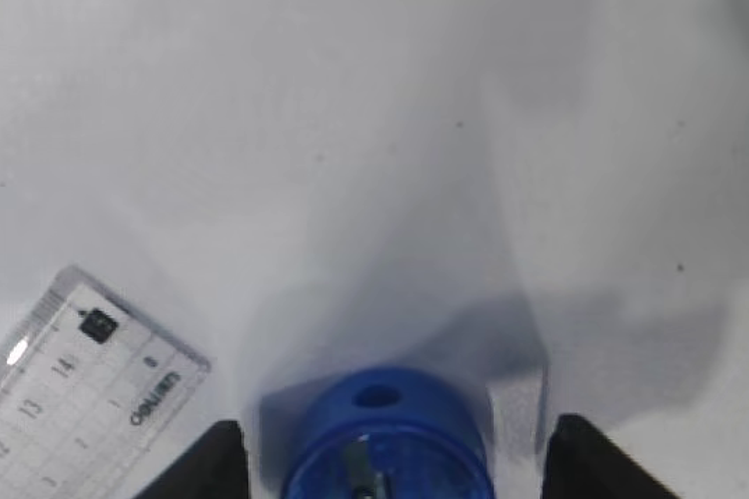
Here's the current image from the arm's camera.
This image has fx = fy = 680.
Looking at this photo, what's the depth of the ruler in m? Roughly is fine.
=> approx. 0.12 m
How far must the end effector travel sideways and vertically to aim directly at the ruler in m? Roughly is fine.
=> 0.06 m to the left / 0.01 m up
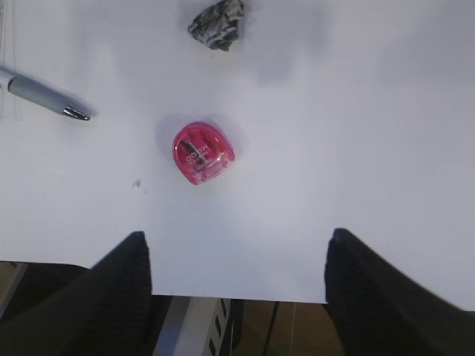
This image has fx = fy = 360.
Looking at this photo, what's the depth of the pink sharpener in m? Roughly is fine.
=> approx. 0.25 m
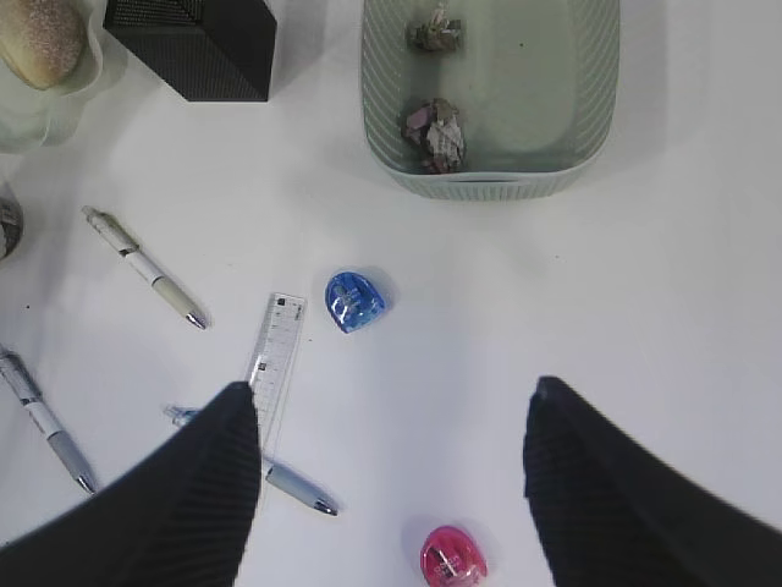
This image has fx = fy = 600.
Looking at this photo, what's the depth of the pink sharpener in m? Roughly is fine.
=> approx. 0.39 m
